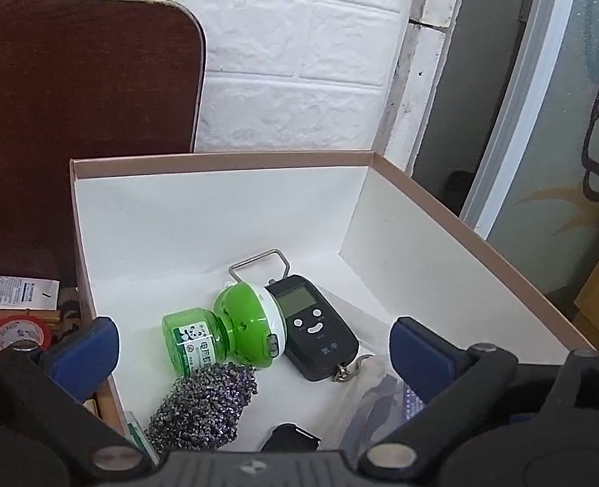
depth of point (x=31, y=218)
30.9 cm
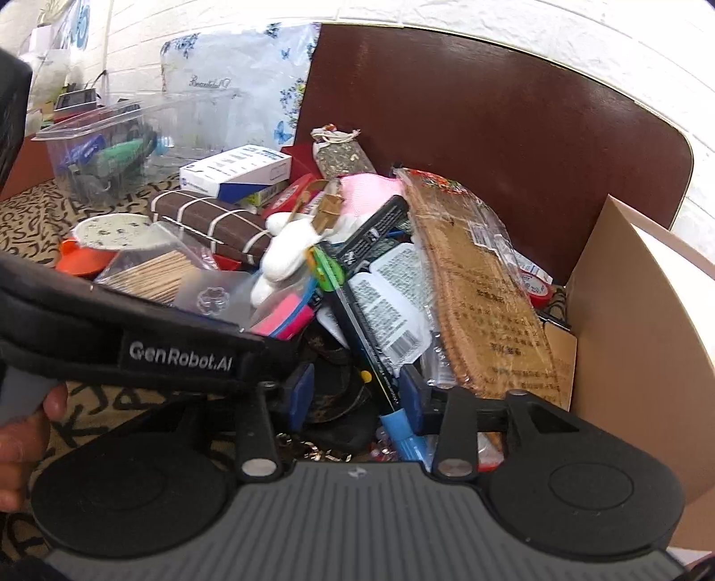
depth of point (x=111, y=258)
22.1 cm
